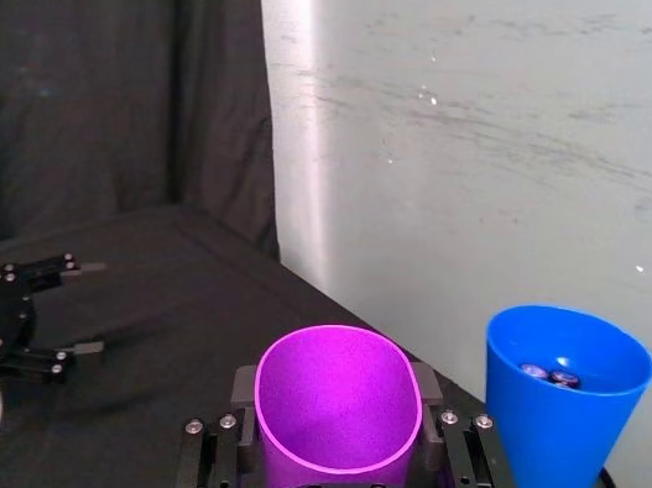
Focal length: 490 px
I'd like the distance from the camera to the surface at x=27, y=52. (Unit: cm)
Approx. 64.8 cm
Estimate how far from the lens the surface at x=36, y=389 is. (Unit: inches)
Approx. 16.8 in
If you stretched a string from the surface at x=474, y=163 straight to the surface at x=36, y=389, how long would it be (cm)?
Approx. 59.6 cm
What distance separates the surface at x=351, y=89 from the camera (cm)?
Approx. 87.0 cm
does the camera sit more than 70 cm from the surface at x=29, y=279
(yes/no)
No
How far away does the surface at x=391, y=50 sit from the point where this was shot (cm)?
Approx. 76.6 cm
